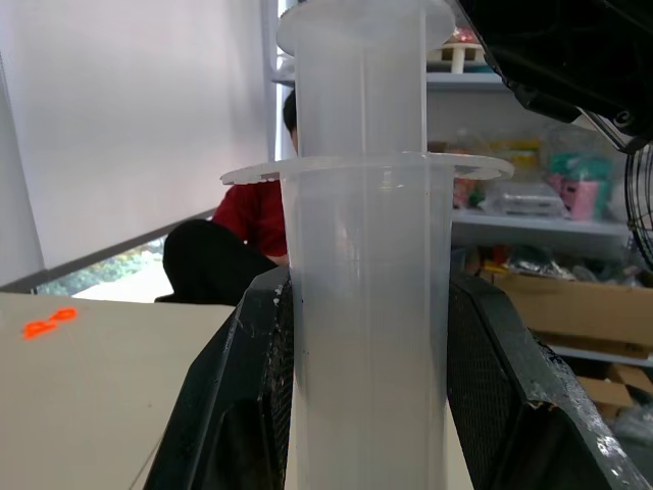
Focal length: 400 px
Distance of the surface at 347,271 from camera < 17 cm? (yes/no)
Yes.
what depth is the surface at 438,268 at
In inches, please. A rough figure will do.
I'd say 3 in.
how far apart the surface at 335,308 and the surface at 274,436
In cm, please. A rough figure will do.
About 3 cm apart.
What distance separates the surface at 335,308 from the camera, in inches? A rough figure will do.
That's 3 in.
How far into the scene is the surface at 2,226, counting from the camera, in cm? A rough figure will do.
I'd estimate 73 cm.
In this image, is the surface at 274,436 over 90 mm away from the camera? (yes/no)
No.
